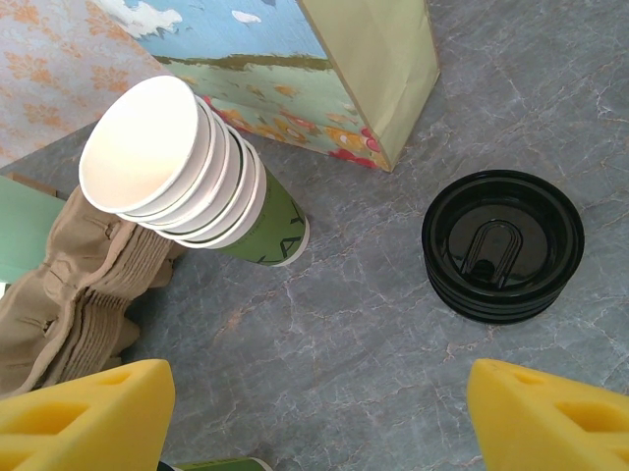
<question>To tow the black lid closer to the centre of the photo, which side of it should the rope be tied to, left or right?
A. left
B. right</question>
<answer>A</answer>
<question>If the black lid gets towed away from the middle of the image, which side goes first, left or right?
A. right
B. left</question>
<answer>A</answer>
